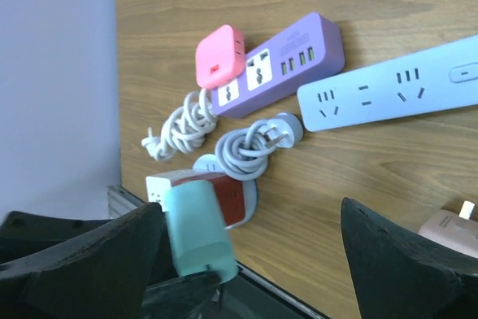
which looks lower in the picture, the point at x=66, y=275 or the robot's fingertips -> the point at x=66, y=275
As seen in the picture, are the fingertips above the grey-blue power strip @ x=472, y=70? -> no
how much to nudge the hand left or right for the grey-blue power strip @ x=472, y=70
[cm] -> right 14.1
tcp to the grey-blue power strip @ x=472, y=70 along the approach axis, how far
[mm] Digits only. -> 96
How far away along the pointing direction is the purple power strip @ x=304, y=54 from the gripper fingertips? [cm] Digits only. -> 17.5
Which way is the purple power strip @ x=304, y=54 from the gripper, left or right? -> right
